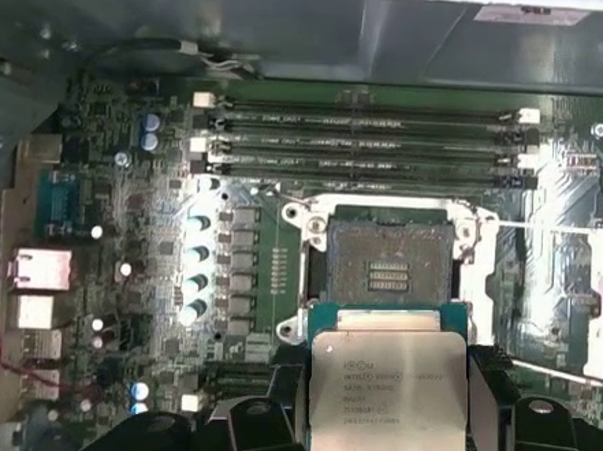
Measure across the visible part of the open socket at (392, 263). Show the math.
Real span ≈ 5.9 cm
Edges: (327, 261), (451, 266)
Apparent span = √((451 - 327)² + (266 - 261)²) = 124 px
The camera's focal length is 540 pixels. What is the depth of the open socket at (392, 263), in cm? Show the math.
Depth = focal length × real span / apparent span = 540 × 5.9 / 124 = 25.7 cm
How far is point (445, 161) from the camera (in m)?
0.260
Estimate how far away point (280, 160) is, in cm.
26.0
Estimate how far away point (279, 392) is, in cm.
11.6
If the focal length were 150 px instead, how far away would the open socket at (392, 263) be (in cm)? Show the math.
Depth = focal length × real span / apparent span = 150 × 5.9 / 124 = 7.1 cm
